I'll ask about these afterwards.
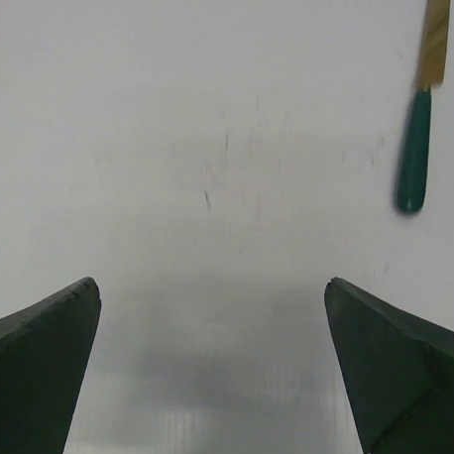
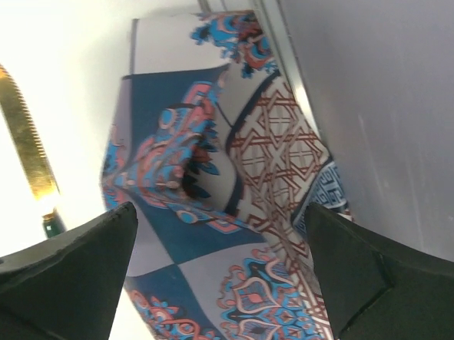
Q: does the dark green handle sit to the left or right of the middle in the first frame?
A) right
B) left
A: A
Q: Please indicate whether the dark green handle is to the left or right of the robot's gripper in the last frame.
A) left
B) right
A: A
